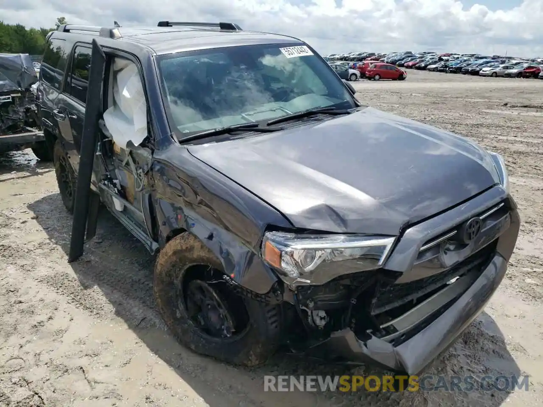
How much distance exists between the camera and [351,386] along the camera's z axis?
2.67 meters

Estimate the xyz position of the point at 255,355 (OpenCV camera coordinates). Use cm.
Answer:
(-9, 86, 254)

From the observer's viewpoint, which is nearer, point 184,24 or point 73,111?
point 73,111

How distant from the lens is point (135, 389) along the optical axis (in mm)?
2699

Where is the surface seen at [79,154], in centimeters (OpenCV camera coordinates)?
(-168, -43, 392)

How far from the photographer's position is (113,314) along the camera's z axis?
11.3 feet

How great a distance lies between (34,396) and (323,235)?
6.66 feet

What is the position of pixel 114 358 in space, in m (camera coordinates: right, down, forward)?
(-1.04, 1.03, 2.96)

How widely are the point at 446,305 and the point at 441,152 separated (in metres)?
0.95

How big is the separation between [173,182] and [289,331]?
1104mm

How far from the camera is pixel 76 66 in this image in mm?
4461

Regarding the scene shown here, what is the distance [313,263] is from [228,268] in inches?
19.3

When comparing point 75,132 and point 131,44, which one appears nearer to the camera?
point 131,44

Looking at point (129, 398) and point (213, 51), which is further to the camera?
point (213, 51)

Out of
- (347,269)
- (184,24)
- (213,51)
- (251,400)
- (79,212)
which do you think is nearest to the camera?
(347,269)

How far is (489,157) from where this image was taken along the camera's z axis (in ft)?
9.88

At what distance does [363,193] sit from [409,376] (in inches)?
35.3

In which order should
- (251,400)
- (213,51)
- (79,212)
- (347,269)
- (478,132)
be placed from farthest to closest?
(478,132) → (79,212) → (213,51) → (251,400) → (347,269)

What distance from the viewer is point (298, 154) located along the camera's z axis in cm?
266

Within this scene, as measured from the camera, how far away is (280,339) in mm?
2420

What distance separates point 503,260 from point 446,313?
694mm

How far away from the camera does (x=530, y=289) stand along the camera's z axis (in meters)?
3.64

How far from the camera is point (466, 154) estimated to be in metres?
2.81
